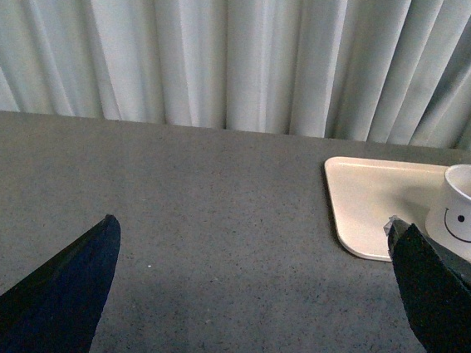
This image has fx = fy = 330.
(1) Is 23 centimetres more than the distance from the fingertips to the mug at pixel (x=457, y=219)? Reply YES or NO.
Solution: NO
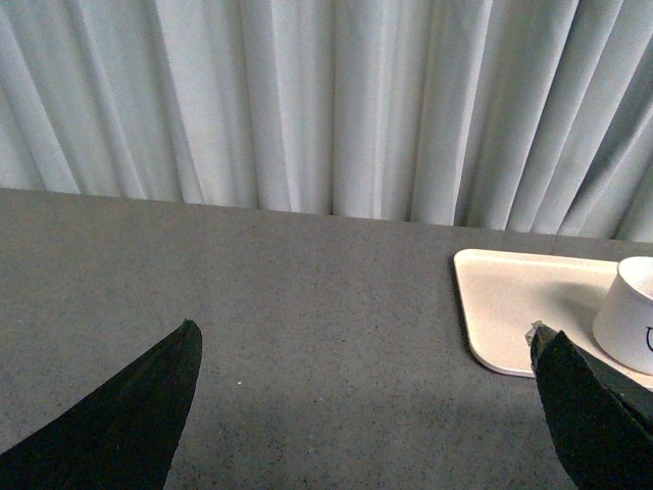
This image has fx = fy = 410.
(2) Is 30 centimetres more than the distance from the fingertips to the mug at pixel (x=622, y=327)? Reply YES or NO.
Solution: NO
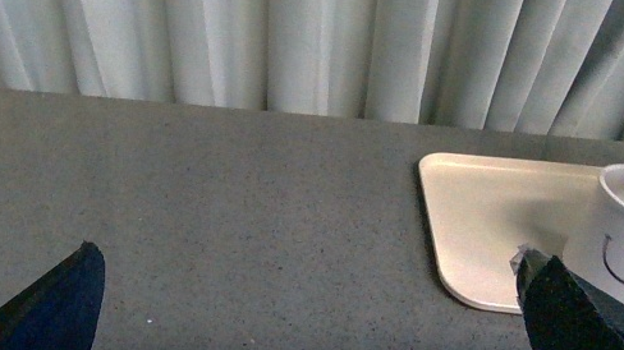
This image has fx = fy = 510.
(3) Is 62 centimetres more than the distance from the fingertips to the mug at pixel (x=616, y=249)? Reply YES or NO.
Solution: YES
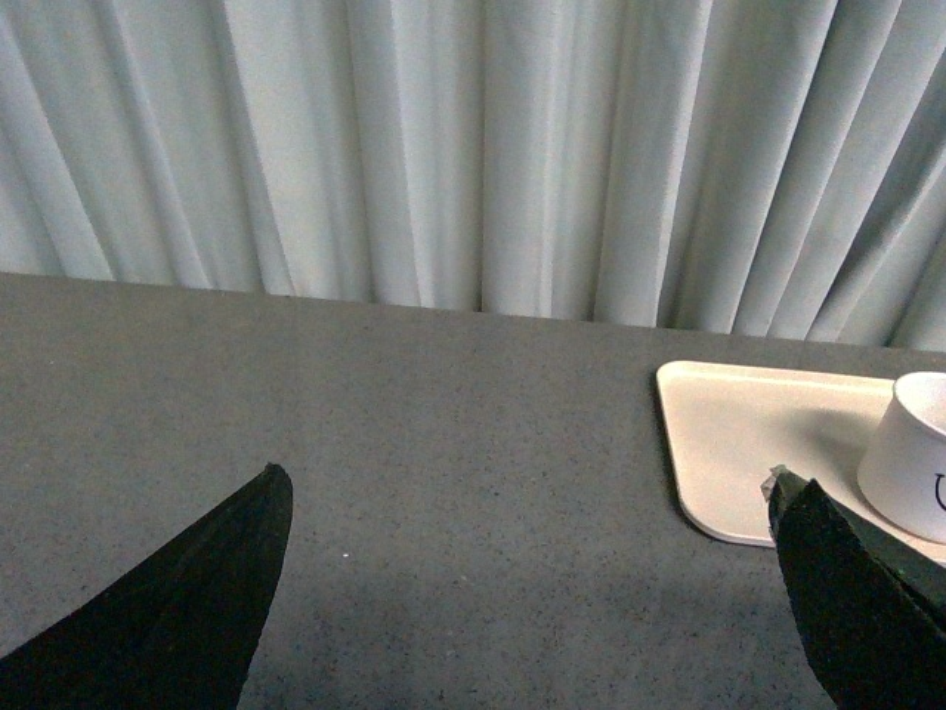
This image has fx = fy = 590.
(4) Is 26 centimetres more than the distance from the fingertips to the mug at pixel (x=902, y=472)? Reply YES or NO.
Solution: NO
